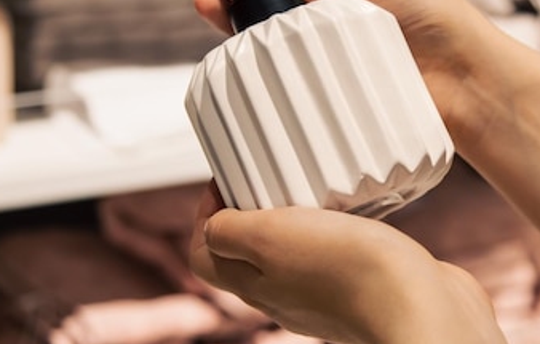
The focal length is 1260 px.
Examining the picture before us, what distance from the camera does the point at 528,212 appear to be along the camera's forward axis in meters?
0.75

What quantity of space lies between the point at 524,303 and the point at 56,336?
50 cm

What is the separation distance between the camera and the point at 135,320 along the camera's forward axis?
3.57 ft

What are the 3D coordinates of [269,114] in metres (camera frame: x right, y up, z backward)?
(0.00, 0.02, -0.54)

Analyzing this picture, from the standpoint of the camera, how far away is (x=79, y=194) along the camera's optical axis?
1.01 m

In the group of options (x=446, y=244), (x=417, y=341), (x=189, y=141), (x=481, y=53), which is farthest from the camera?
(x=446, y=244)

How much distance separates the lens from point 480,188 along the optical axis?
4.38 ft

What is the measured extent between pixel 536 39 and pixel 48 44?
0.43 m

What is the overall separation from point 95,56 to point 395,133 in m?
0.58

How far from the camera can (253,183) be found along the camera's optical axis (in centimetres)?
56

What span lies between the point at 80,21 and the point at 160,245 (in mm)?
212

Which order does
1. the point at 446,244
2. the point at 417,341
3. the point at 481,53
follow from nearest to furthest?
the point at 417,341 → the point at 481,53 → the point at 446,244

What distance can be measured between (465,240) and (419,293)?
0.78 meters

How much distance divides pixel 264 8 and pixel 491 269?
0.77 m

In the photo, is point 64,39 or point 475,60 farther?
point 64,39

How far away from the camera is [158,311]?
1102 mm

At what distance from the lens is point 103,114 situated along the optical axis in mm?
1034

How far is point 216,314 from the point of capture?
44.1 inches

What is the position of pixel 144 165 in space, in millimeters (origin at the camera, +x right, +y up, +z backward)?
(-101, 5, -1026)

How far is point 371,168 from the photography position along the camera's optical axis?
54 cm

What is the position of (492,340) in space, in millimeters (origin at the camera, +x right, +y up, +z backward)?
(91, -68, -513)

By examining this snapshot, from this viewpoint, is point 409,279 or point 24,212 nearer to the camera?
point 409,279

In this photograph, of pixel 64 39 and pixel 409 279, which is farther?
pixel 64 39
